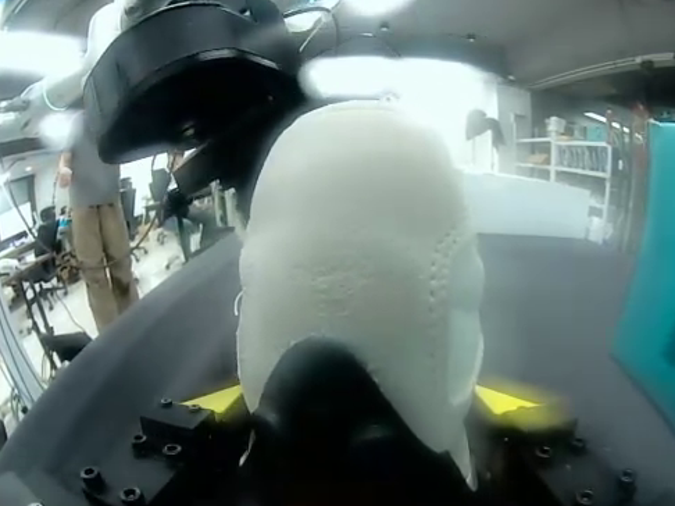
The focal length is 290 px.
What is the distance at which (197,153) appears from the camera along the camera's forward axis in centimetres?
13.1

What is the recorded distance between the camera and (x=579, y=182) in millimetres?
2749

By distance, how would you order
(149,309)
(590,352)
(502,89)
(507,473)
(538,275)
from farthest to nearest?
(502,89), (538,275), (149,309), (590,352), (507,473)

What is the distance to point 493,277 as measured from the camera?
26.3cm

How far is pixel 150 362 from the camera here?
0.158m

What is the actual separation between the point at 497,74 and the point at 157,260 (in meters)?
5.832

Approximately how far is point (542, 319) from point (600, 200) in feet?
11.833

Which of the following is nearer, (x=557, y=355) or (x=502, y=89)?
(x=557, y=355)

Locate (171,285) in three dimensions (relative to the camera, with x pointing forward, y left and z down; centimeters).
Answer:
(28.8, 18.6, 3.1)

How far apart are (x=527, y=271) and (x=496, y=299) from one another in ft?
0.305

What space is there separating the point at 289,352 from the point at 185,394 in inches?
4.44

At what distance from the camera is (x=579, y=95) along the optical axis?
2.931 metres

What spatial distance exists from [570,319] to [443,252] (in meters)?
0.199

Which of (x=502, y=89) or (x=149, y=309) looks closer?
(x=149, y=309)

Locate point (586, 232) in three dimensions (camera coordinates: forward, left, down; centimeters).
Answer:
(42.2, -48.4, -5.7)

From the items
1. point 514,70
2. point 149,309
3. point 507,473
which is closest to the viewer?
point 507,473

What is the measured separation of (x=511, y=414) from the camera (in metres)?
0.065

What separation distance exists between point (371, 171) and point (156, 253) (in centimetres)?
422.4

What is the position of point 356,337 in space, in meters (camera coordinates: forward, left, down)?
(0.061, -0.004, 0.018)

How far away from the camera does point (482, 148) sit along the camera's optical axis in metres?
4.262

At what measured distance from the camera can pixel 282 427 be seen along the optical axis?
0.190ft

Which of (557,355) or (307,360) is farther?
(557,355)

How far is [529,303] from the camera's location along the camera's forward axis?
204 millimetres
